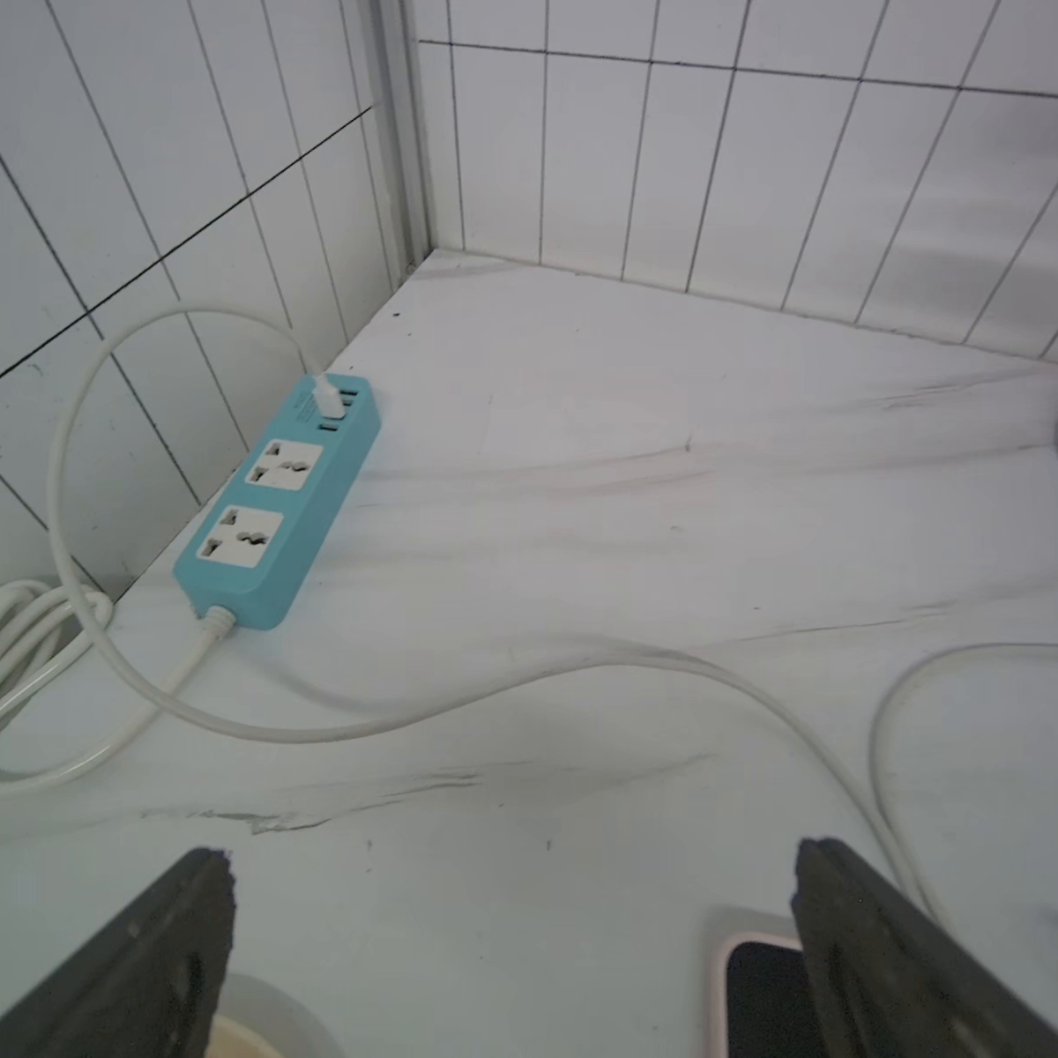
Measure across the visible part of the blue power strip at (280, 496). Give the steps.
True size: about 6.1 cm
Edge pixels: (234, 472), (332, 523)
Apparent size = sqrt((332 - 234)^2 + (523 - 472)^2) = 110 px
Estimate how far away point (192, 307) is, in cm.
39.3
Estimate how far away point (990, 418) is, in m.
0.373
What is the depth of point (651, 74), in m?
0.425
